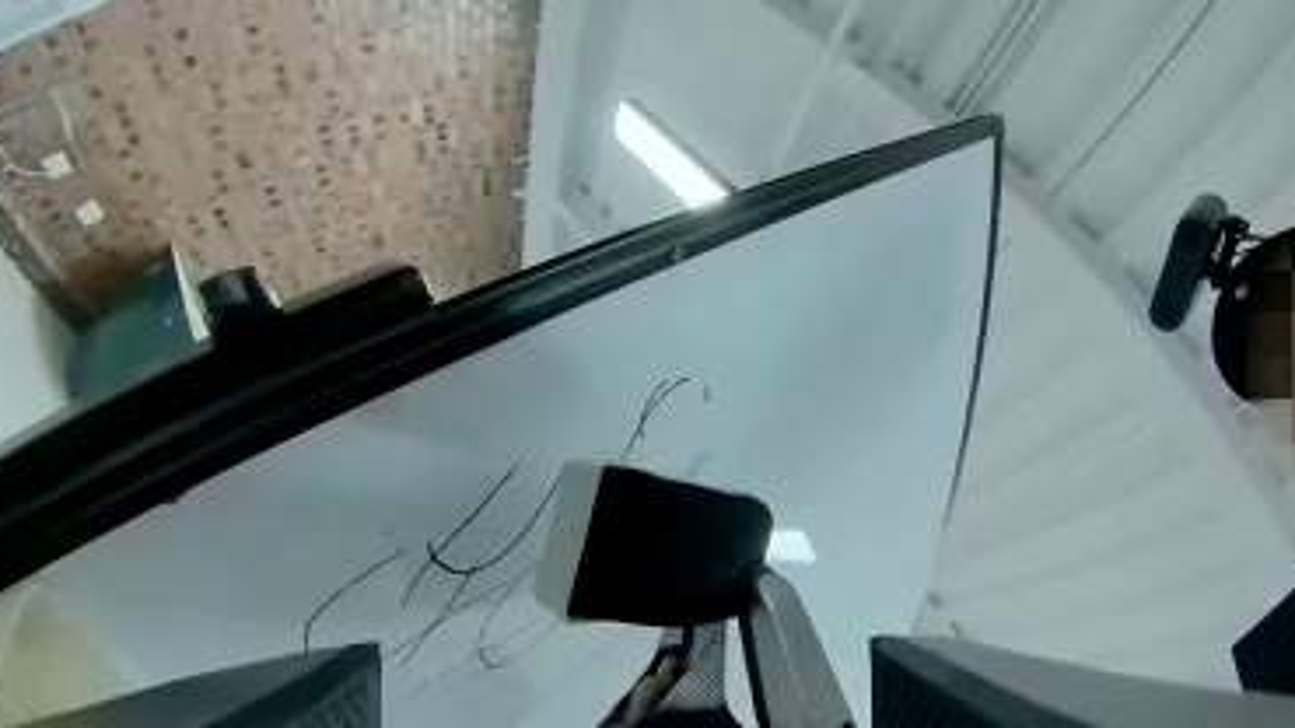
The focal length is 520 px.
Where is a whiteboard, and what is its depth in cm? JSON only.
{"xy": [575, 411], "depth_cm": 23.3}
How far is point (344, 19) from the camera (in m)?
1.653
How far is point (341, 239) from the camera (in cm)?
246.1
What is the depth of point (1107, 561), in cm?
159.9
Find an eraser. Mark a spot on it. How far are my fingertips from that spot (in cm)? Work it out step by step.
Where the fingertips would meet: pixel (677, 620), depth: about 11.0 cm
Eraser: pixel (666, 537), depth: about 17.5 cm
Ahead = object depth - fingertip depth = 17.5 - 11.0 = 6.5 cm
Right of the fingertips: about 0.1 cm
Down from the fingertips: about 0.1 cm
Total distance = sqrt(ahead^2 + right^2 + down^2) = sqrt(6.5^2 + 0.1^2 + 0.1^2) = 6.5 cm
